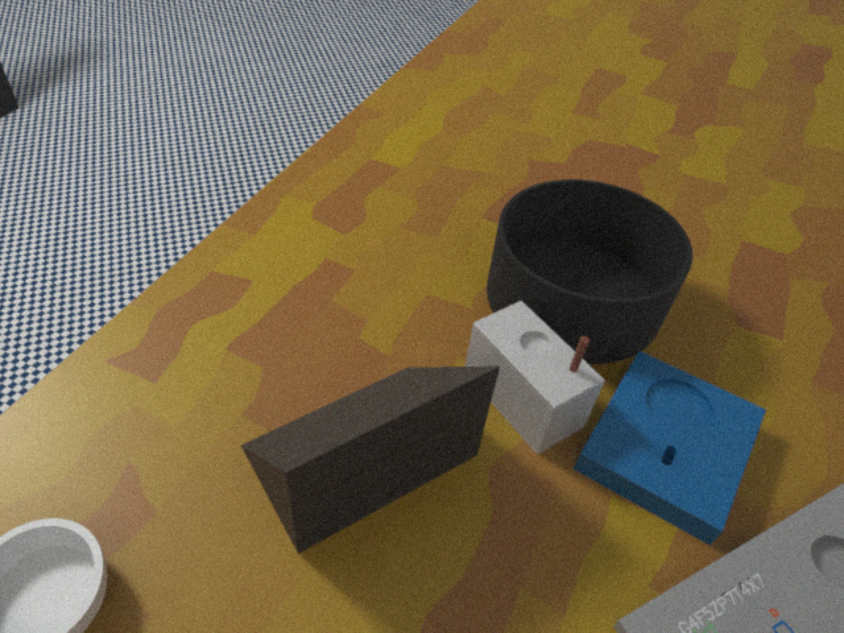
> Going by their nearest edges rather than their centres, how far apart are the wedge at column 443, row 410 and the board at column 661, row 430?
5.3 centimetres
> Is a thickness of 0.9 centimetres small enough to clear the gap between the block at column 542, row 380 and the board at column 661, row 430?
No
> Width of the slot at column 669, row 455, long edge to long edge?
0.6 centimetres
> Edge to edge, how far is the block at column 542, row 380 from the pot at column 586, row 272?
1.1 centimetres
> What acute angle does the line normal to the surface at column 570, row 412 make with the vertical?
90 deg
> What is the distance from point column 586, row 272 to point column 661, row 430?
14.5 centimetres
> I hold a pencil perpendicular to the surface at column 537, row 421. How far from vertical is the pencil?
90 deg
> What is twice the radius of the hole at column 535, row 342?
1.8 centimetres
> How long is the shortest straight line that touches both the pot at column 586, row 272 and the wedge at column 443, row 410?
7.4 centimetres
